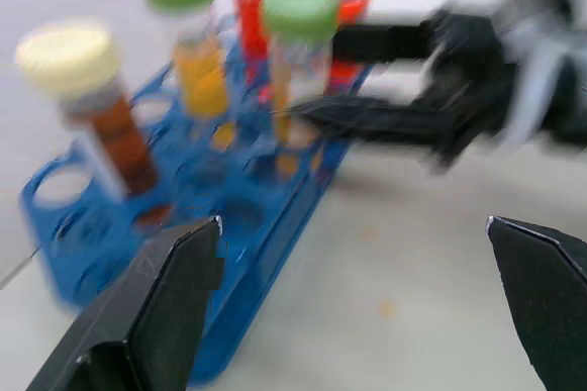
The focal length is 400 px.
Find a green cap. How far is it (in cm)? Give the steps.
Pixel: (299, 11)
Opposite edges: (262, 8), (336, 12)
Apparent size = √((336 - 262)² + (12 - 8)²) = 74 px
True size ≈ 3.2 cm
Depth = focal length × true size / apparent size = 400 × 3.2 / 74 = 17.3 cm
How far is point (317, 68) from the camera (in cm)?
19.0
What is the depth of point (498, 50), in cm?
18.1
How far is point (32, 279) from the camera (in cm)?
22.9
